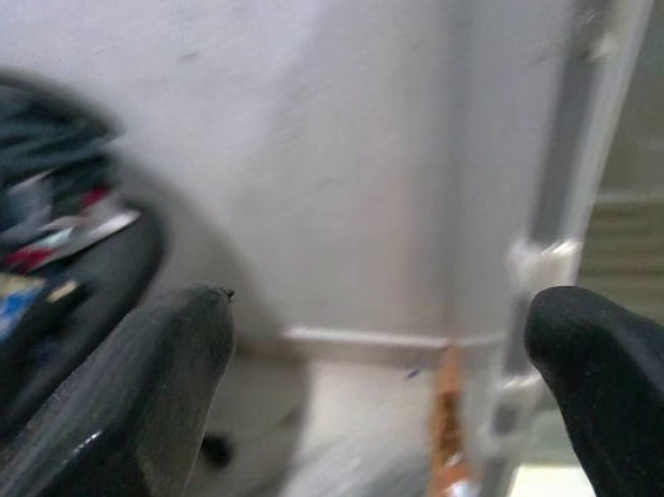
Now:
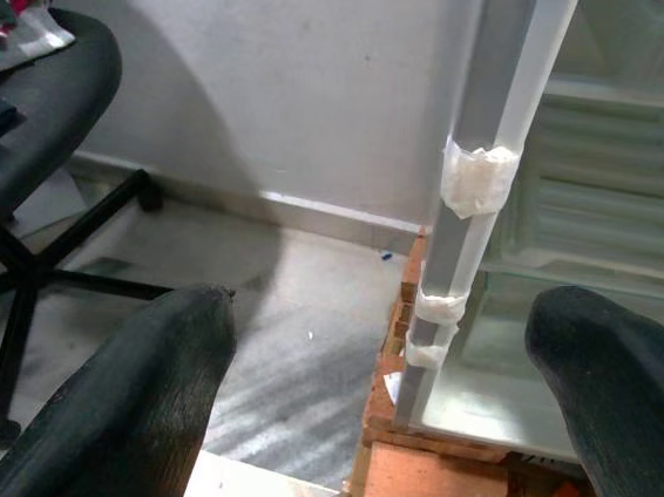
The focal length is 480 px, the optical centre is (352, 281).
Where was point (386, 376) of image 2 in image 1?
[448, 489]
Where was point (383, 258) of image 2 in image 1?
[409, 376]
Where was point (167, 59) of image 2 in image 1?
[200, 225]
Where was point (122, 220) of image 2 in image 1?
hidden
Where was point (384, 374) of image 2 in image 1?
[445, 487]
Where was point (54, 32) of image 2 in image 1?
[118, 216]
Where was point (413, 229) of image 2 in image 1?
[439, 342]
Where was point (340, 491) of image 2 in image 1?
out of view
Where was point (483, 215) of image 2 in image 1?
hidden
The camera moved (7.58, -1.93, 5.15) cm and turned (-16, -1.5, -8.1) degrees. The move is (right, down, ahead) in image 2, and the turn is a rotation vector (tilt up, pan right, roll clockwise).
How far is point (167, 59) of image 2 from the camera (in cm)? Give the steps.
Match in image 1: (200, 225)
Lens distortion: small
Corrected for the turn = (200, 225) rotated by (16, 1.5, 8.1) degrees = (222, 60)
Parallax in x = 222 - 167 = 55 px
Pixels from centre = 222 - 352 = -130 px
Depth = (focal length × move right - pixels from centre × move ahead) / parallax = (480 × 7.58 - (-130) × 5.15) / 55 = (3638.4 - (-669.5)) / 55 = 4307.9 / 55 = 78.3 cm
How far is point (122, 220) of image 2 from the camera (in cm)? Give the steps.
Match in image 1: hidden, so can't triangulate
Estimated depth ≈ 101.8 cm
